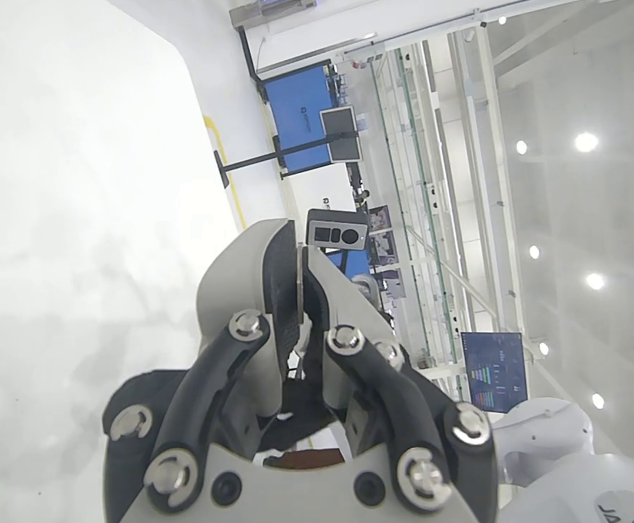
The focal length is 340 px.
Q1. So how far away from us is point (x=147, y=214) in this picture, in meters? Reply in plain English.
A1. Point (x=147, y=214) is at a depth of 0.44 m.

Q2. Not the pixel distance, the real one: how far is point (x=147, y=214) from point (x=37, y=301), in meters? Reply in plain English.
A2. As the crow flies, point (x=147, y=214) to point (x=37, y=301) is 0.20 m.

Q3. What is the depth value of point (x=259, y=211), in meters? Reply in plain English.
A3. From the lens, point (x=259, y=211) is about 3.36 m away.

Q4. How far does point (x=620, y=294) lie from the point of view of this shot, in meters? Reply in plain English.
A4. Point (x=620, y=294) lies at roughly 3.66 m from the camera.

